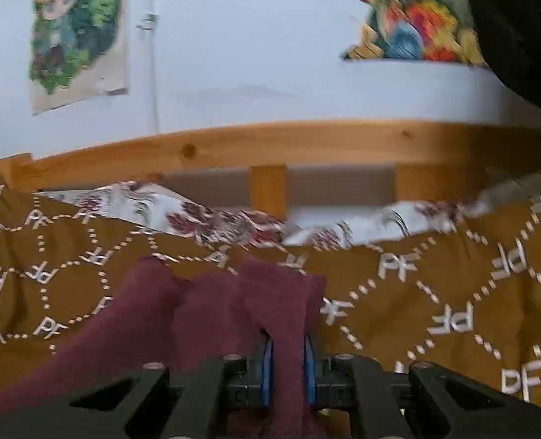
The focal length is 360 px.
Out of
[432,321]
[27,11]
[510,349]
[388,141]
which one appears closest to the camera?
[510,349]

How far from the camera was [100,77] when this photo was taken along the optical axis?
1.768 feet

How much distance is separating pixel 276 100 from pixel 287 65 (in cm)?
5.4

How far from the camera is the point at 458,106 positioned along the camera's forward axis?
1.403ft

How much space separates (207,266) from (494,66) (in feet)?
1.028

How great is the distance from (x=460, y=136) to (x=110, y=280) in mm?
432

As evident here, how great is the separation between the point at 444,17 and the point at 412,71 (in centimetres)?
9.9

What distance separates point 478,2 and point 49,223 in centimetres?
49.1

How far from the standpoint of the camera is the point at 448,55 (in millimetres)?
416

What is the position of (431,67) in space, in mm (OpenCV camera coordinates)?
(214, -211, 426)

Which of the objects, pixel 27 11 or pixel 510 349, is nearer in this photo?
pixel 510 349

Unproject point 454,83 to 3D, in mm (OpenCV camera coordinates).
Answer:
(245, -192, 423)

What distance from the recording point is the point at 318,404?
0.296 feet

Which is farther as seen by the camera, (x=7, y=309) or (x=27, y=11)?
(x=27, y=11)

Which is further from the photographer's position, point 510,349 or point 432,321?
point 432,321

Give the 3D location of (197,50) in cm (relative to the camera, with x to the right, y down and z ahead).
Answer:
(-11.1, -25.5, 49.7)

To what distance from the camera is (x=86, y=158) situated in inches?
20.23

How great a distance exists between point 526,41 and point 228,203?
39.9 centimetres

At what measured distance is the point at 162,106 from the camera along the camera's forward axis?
1.746 feet

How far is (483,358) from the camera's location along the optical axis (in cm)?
19.3

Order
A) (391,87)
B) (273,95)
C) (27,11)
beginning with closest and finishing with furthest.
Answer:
(391,87) → (273,95) → (27,11)

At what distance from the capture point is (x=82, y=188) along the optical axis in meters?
0.520

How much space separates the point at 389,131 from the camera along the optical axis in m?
0.404
